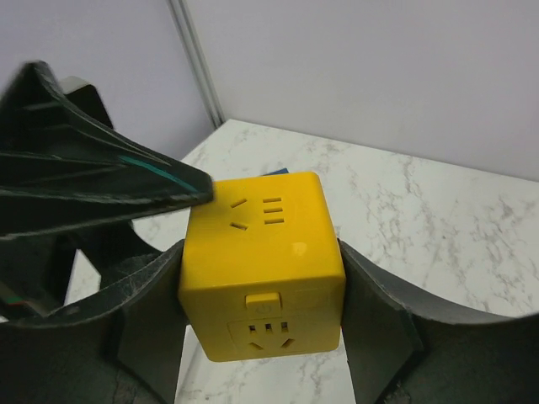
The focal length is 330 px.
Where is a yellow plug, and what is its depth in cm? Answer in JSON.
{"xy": [261, 294], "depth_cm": 11.3}
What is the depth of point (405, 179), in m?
0.598
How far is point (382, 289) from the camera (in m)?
0.089
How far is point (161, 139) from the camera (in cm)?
79.8
